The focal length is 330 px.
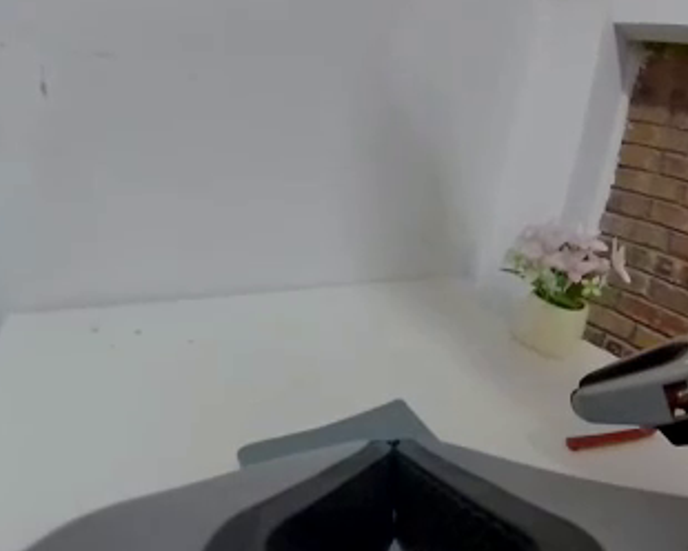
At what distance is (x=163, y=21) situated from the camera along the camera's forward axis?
326 mm

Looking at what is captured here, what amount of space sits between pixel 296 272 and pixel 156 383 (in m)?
0.287

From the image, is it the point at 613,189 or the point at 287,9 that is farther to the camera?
the point at 613,189

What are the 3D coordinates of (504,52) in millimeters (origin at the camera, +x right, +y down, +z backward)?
(334, -488, -585)

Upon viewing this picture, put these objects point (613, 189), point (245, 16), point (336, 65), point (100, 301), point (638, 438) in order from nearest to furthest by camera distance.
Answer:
point (638, 438), point (245, 16), point (100, 301), point (336, 65), point (613, 189)

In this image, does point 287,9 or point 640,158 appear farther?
point 640,158

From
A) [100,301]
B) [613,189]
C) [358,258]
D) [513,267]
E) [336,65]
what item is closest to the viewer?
[100,301]

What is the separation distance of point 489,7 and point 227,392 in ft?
2.611

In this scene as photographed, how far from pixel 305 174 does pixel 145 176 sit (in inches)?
8.64

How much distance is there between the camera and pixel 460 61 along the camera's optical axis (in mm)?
544

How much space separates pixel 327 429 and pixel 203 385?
12.9 centimetres

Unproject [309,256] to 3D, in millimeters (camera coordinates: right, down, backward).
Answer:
(-56, -31, -546)

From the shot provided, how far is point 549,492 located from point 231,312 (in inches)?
17.07

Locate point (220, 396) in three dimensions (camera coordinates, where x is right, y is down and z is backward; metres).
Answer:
(-0.116, 0.112, -0.299)

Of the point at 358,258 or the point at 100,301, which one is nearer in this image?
the point at 100,301

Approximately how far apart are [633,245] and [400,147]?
65.2 centimetres

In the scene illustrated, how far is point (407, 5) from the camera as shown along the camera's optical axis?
0.454 meters

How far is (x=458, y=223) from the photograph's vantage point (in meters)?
0.697

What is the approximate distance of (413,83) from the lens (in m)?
0.520

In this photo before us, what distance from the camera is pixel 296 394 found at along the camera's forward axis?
1.049ft

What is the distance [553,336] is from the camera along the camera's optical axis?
1.451 ft

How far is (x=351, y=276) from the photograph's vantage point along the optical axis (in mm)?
604

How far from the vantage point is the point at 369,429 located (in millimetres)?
271
